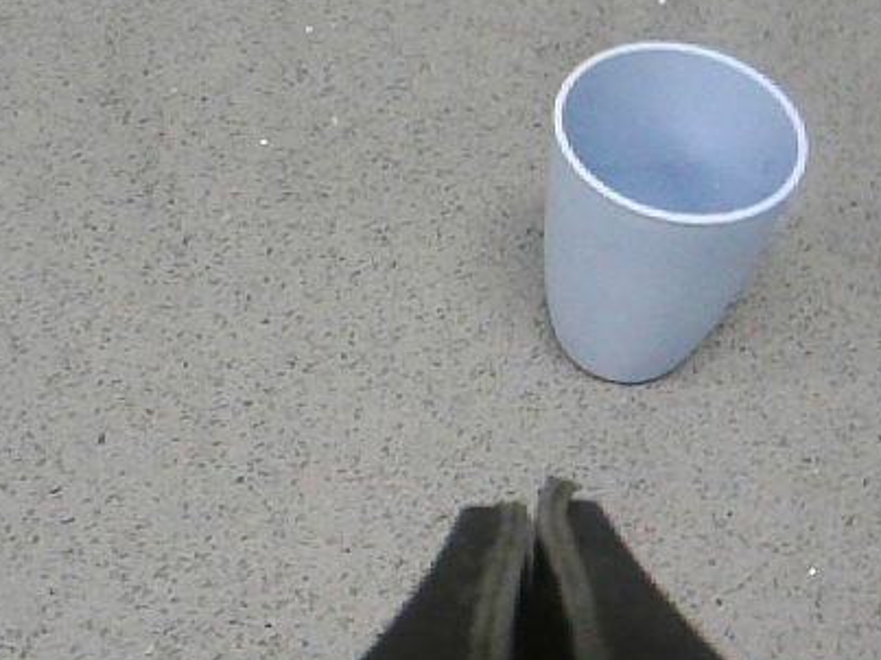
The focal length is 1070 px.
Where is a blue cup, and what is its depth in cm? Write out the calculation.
Position in the image: (680, 156)
Edge pixels: (659, 376), (687, 45)
Size in the image = sqrt((687 - 659)^2 + (376 - 45)^2) = 332 px
Actual size: about 11.6 cm
Depth = focal length * actual size / size in the image = 1070 * 11.6 / 332 = 37.4 cm
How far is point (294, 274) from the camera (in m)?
0.410
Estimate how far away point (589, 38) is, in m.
0.513
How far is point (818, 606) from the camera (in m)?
0.351
